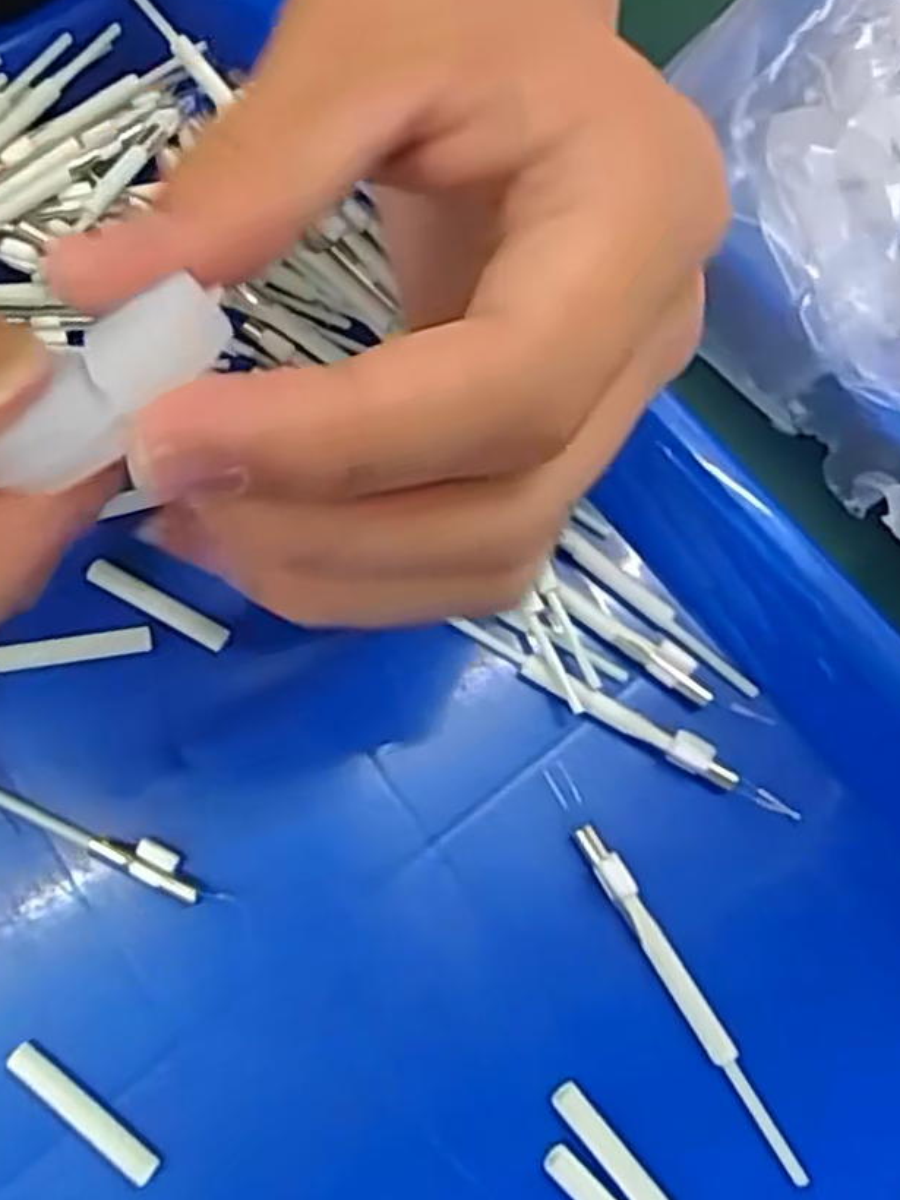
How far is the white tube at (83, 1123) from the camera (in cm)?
18.9
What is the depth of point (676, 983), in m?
0.195
